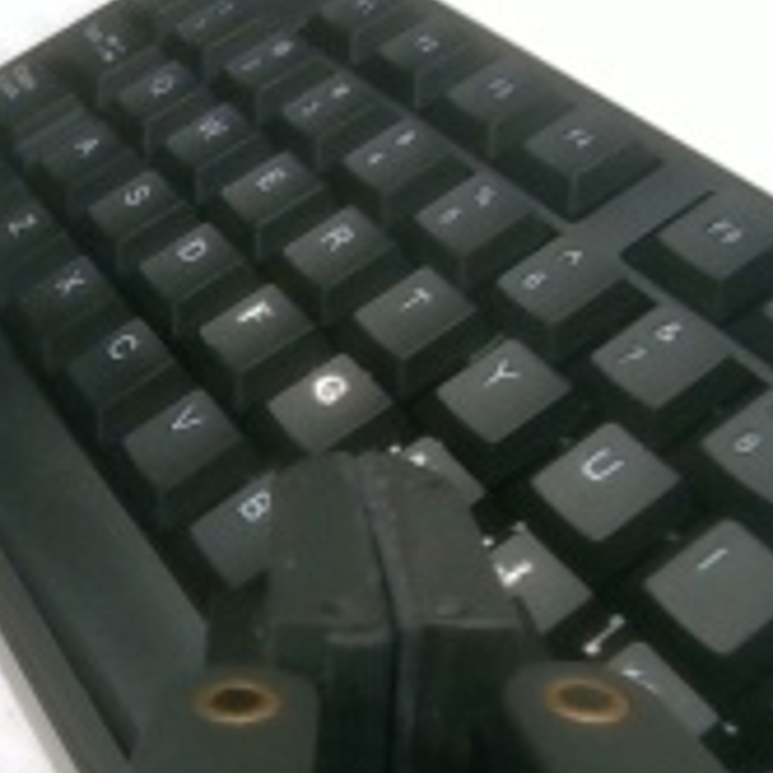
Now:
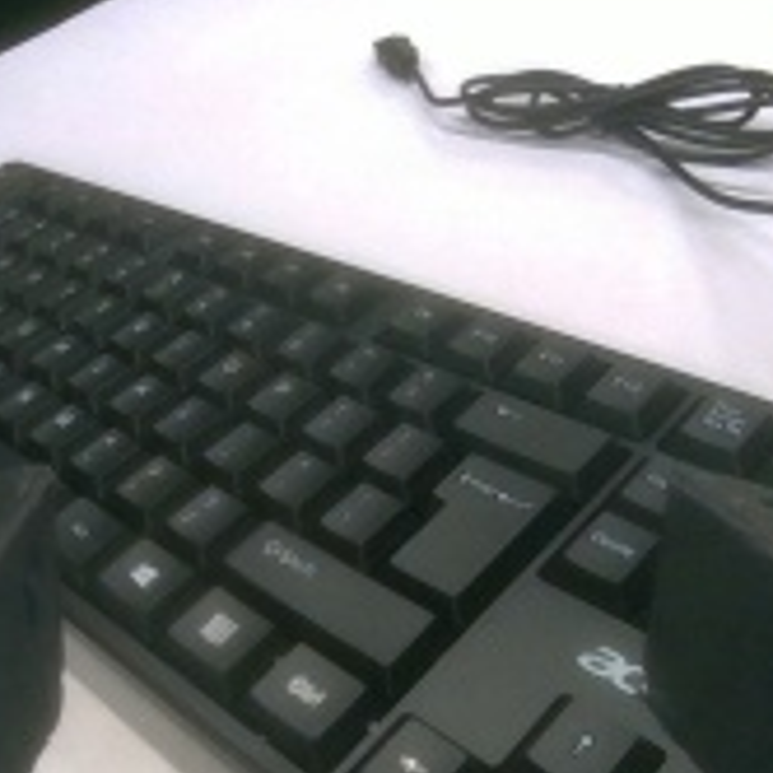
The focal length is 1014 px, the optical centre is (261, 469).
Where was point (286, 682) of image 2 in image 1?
out of view
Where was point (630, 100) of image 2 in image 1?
out of view
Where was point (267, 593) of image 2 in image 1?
out of view
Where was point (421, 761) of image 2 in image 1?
out of view
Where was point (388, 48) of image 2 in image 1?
out of view
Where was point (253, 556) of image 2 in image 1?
out of view
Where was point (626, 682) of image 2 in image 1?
out of view
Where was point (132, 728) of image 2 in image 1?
out of view
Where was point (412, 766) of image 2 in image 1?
out of view
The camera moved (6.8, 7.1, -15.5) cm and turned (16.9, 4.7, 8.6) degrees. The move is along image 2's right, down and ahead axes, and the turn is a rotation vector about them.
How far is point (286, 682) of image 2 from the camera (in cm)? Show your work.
Match in image 1: out of view, so can't triangulate
Estimated depth ≈ 18.3 cm
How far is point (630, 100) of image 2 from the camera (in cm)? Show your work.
Match in image 1: out of view, so can't triangulate
Estimated depth ≈ 33.4 cm
